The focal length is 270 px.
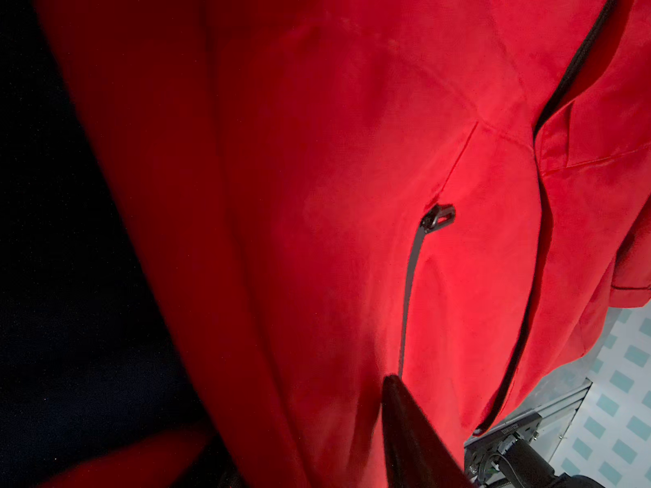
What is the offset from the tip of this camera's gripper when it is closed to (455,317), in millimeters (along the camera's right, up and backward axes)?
(84, 4, -82)

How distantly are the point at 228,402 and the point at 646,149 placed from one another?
1.093ft

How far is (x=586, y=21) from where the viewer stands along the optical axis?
0.531 feet

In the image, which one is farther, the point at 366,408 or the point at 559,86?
the point at 559,86

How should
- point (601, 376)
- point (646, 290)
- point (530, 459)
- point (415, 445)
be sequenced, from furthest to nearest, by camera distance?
point (601, 376) > point (530, 459) > point (646, 290) > point (415, 445)

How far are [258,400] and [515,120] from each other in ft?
0.521

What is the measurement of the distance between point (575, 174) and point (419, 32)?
235mm

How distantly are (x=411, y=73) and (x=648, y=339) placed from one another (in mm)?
795

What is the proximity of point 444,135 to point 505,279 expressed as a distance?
0.154m

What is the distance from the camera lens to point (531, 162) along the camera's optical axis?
0.539 feet

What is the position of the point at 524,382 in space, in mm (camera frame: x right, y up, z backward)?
(200, -130, -276)

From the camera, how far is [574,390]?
0.574 metres

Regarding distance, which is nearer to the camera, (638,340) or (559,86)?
(559,86)

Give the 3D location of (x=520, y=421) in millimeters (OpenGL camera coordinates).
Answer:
(339, -289, -481)

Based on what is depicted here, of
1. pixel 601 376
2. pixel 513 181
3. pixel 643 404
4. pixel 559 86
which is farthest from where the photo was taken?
pixel 601 376

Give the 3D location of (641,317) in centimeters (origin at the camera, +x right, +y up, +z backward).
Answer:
(62.7, -13.7, -54.1)

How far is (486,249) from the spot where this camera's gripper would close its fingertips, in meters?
0.127

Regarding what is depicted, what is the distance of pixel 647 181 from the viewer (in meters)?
0.226

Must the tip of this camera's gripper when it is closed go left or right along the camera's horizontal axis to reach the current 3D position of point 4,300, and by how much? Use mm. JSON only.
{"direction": "left", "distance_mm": 78}

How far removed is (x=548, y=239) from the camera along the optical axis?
21.1cm

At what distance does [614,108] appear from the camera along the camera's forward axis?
0.670 feet

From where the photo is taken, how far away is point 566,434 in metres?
0.651

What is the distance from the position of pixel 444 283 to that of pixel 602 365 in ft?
2.371

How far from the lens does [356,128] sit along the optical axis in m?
0.064

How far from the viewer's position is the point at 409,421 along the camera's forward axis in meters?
0.074

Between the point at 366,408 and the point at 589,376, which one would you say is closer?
the point at 366,408

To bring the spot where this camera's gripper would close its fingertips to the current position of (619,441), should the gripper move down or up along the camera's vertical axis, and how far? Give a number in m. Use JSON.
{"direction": "down", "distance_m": 0.337}
